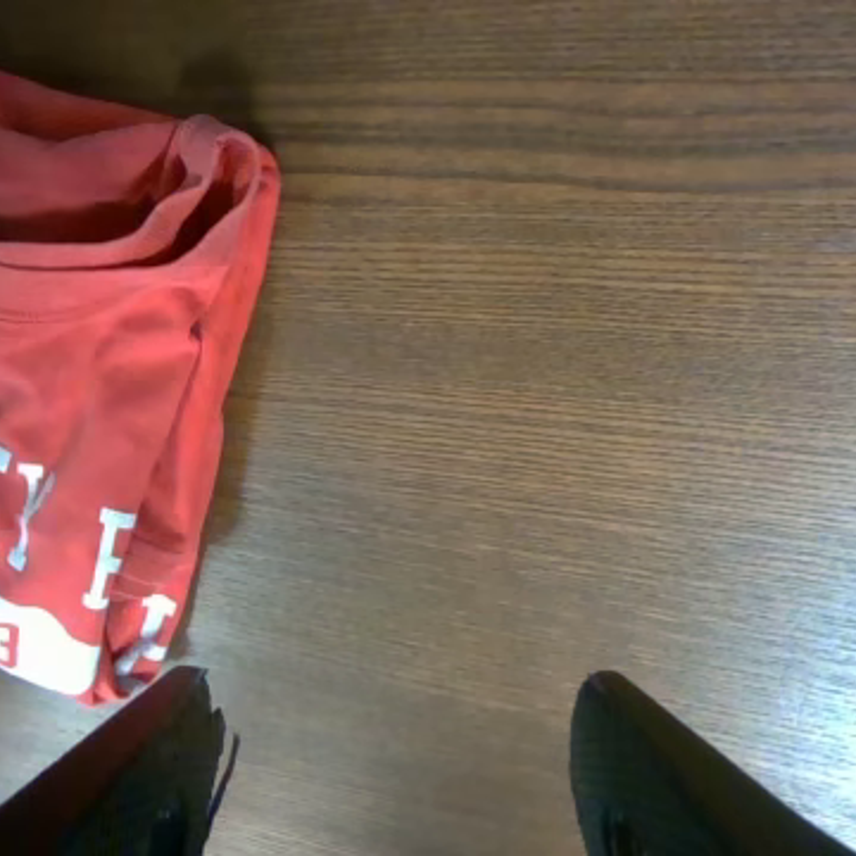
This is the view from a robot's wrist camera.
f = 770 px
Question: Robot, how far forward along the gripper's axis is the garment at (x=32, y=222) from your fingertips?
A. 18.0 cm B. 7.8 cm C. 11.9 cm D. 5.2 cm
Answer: A. 18.0 cm

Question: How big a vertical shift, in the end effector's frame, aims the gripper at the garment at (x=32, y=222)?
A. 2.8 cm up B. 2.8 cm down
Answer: A. 2.8 cm up

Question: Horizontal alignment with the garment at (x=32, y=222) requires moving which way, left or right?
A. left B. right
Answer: A. left

